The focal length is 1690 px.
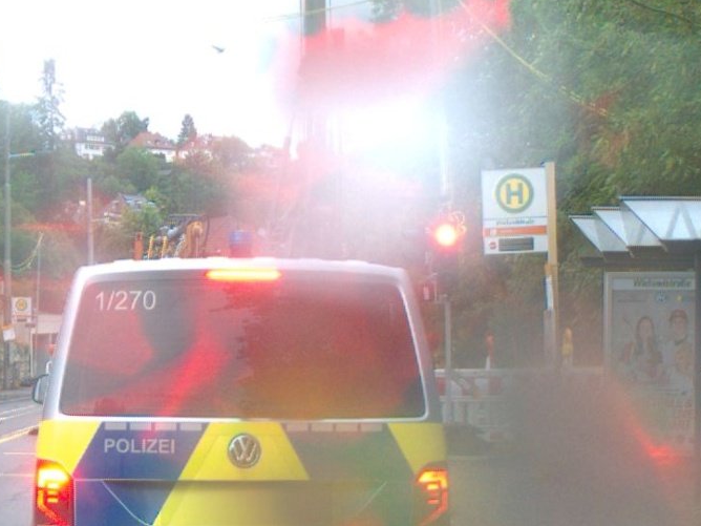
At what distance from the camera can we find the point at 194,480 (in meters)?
6.93

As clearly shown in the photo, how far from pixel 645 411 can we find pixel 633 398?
19 centimetres

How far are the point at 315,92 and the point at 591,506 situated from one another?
43562mm

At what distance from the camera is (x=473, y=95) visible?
35.5 m

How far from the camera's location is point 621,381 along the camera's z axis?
19.4 metres

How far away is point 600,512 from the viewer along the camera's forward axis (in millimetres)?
15313

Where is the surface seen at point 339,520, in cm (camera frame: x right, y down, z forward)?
(-5, 101, 697)

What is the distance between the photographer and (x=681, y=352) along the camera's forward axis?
1944 cm

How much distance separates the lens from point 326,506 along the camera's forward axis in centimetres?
700

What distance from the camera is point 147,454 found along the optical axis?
6.96m

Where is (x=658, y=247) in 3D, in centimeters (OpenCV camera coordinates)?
(291, -13, 1643)

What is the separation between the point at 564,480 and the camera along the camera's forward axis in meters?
18.7

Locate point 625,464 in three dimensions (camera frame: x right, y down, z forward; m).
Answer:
(3.40, 2.39, 21.31)

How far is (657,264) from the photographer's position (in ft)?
63.7
